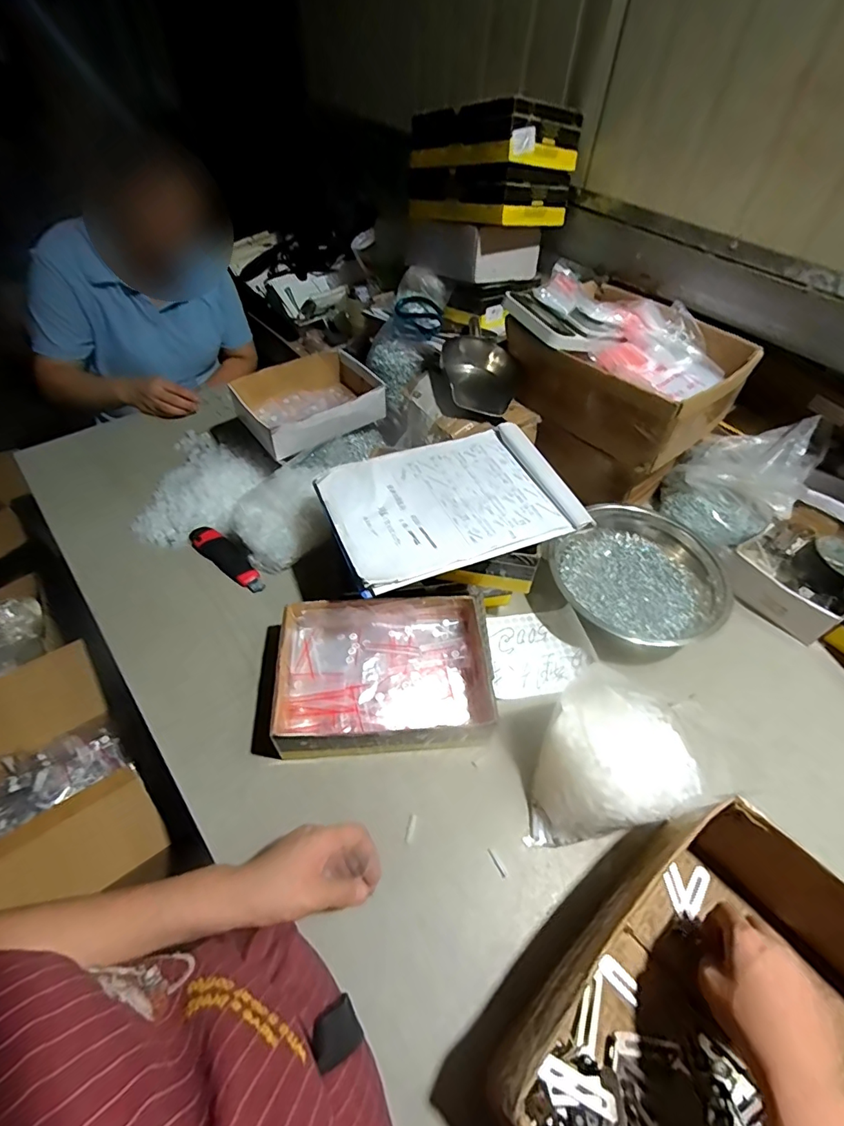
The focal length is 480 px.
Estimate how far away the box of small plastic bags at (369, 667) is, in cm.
61.0
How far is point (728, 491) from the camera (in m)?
0.725
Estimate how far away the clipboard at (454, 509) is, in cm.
63.5
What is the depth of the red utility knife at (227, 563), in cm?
74.1
